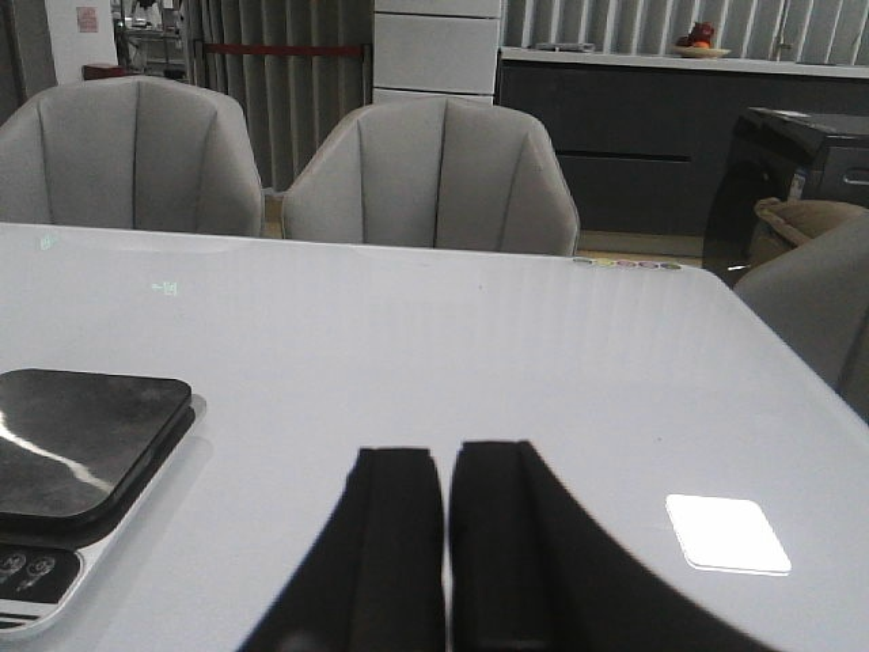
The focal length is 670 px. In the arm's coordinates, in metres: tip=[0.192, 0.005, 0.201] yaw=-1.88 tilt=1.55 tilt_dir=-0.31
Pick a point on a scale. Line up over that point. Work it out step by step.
Scale: at (76, 476)
Spot straight below the gripper: (447, 493)
Gap right in the picture ≈ -0.190 m
Gap up in the picture ≈ 0.205 m
Picture right, in the arm's axes = (cos(yaw), sin(yaw)) = (cos(-1.88), sin(-1.88)) = (-0.304, -0.953)
Picture up, in the arm's axes = (-sin(yaw), cos(yaw)) = (0.953, -0.304)
Move = gap right × picture right + gap up × picture up = -0.190 × (-0.304, -0.953) + 0.205 × (0.953, -0.304) = (0.253, 0.119) m
Goal = tip + move = (0.192, 0.005) + (0.253, 0.119) = (0.445, 0.124) m
Distance to move = √(0.253² + 0.119²) = 0.280 m
Already lined up (within 0.02 m)? 0.280 ≥ 0.02, so no
